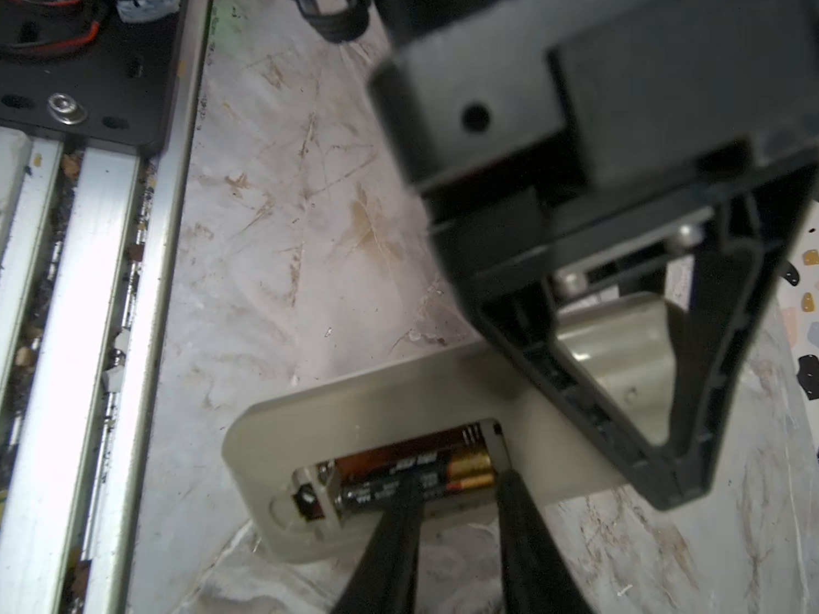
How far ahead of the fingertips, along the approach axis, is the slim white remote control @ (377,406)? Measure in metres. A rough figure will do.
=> Roughly 0.01 m.
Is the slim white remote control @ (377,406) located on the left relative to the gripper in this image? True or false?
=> true
